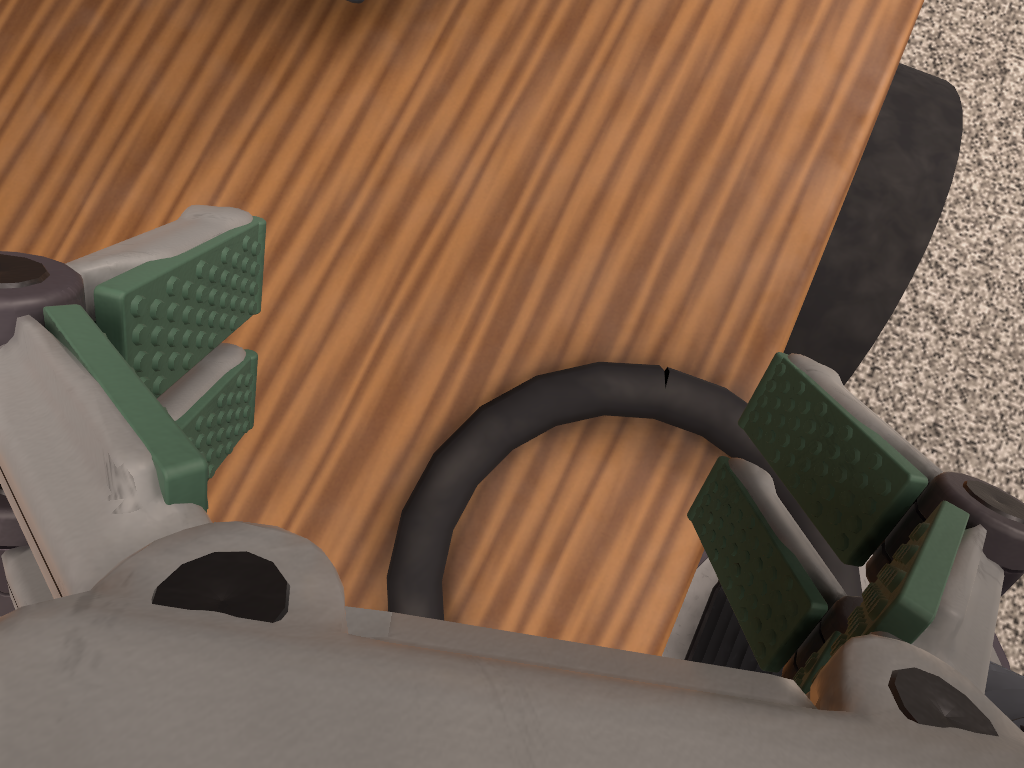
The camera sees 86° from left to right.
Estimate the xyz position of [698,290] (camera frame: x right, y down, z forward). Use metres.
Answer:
(0.139, -0.070, 0.412)

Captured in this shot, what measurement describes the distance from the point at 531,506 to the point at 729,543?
27.7cm

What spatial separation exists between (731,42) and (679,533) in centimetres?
38.1

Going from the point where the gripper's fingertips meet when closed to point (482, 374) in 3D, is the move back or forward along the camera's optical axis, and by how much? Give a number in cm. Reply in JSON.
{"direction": "forward", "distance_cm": 28.0}

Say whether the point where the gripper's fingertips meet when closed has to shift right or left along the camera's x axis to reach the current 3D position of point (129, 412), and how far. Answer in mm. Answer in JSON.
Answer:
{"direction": "left", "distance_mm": 35}

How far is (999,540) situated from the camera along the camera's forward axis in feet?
0.257

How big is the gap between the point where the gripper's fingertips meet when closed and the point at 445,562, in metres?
0.277

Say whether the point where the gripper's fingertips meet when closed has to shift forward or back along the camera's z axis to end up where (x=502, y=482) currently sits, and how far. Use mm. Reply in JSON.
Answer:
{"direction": "forward", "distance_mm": 271}

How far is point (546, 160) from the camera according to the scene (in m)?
0.427

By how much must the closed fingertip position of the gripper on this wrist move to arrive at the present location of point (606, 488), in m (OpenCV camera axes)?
(0.069, 0.074, 0.268)

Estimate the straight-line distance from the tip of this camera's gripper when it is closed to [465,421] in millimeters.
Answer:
260

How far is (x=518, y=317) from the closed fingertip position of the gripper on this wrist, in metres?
0.289

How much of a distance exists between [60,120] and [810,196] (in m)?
0.592

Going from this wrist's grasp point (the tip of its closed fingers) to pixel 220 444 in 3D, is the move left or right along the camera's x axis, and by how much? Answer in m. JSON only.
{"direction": "left", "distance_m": 0.060}

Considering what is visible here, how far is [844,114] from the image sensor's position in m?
0.425

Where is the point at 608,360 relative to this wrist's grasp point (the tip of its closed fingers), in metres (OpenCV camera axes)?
(0.072, -0.018, 0.279)

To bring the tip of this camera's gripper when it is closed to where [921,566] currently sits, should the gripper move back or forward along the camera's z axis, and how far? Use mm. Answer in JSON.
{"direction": "back", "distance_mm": 65}

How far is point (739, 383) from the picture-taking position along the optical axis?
40.3cm

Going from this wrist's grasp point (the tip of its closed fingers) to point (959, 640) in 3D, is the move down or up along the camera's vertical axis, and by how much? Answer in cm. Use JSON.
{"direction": "down", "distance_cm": 2.7}

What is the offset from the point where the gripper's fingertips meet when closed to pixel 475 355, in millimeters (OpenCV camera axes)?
(-26, -22, 282)
